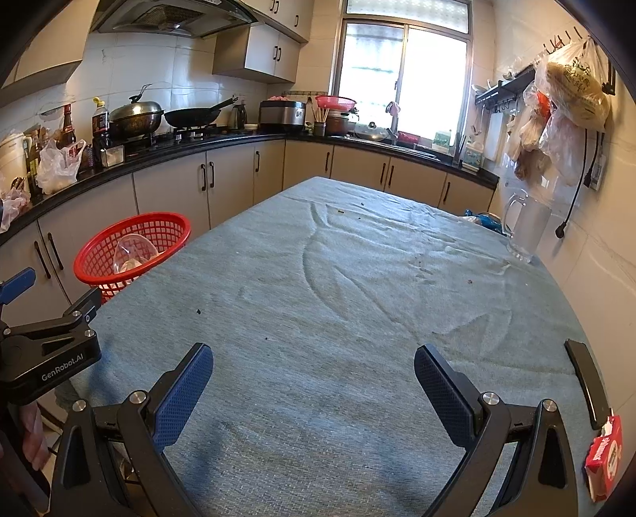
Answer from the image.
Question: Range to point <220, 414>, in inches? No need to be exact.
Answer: 5 inches

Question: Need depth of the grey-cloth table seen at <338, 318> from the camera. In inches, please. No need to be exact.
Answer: 9 inches

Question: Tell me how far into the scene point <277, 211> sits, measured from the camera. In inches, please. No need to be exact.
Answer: 17 inches

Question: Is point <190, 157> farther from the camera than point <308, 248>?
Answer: Yep

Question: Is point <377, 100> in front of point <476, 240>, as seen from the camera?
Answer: Nope

